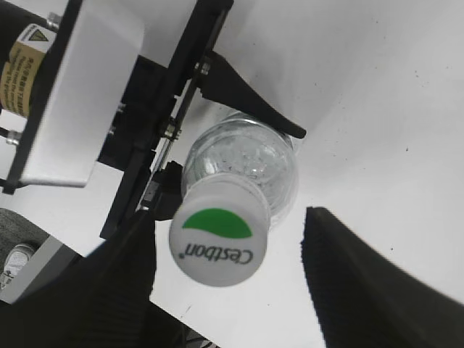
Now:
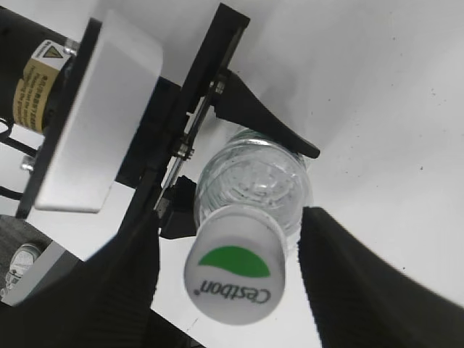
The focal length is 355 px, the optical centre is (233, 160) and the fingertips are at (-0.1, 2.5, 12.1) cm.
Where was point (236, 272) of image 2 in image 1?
[219, 234]
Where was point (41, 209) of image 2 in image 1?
[28, 183]
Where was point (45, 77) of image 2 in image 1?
[31, 60]
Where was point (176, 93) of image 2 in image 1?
[161, 74]
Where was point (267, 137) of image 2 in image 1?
[254, 118]
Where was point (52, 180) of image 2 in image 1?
[38, 151]
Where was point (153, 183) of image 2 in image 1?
[141, 164]
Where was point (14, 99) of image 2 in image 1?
[1, 83]
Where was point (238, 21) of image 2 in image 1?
[221, 4]
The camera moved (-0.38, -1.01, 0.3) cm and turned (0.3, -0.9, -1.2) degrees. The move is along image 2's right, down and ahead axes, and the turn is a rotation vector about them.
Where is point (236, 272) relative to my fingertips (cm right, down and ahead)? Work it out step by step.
In image 1: (219, 234)
Lens distortion: small
Without the rotation = (219, 234) rotated by (-0.3, 0.9, 1.2) degrees = (223, 236)
Parallax in y = 236 - 272 = -36 px
Pixels from centre = 236 - 160 = 76 px
Depth = (focal length * move down - pixels from centre * move ahead) / parallax = (355 * (-1.01) - 76 * 0.3) / (-36) = (-358.55 - 22.8) / (-36) = -381.35 / (-36) = 10.6 cm
Right of the camera = (x - centre x) * depth / focal length = (236 - 233) * 10.6 / 355 = 0.1 cm
Down from the camera = (y - centre y) * depth / focal length = (272 - 160) * 10.6 / 355 = 3.3 cm
From the fingertips = (right, down, depth) - fingertips = (0.1, 3.3, 10.6) - (-0.1, 2.5, 12.1) = (0.2, 0.8, -1.5) cm
Between the fingers? yes
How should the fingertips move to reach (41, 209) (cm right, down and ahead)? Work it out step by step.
In image 1: (28, 183)
Lens distortion: small
Without the rotation = (28, 183) rotated by (-0.3, 0.9, 1.2) degrees = (35, 180)
Parallax in y = 180 - 209 = -29 px
Pixels from centre = 180 - 160 = 20 px
Depth = (focal length * move down - pixels from centre * move ahead) / parallax = (355 * (-1.01) - 20 * 0.3) / (-29) = (-358.55 - 6) / (-29) = -364.55 / (-29) = 12.6 cm
Right of the camera = (x - centre x) * depth / focal length = (41 - 233) * 12.6 / 355 = -6.8 cm
Down from the camera = (y - centre y) * depth / focal length = (209 - 160) * 12.6 / 355 = 1.7 cm
From the fingertips = (right, down, depth) - fingertips = (-6.8, 1.7, 12.6) - (-0.1, 2.5, 12.1) = (-6.7, -0.8, 0.5) cm
Between the fingers? no
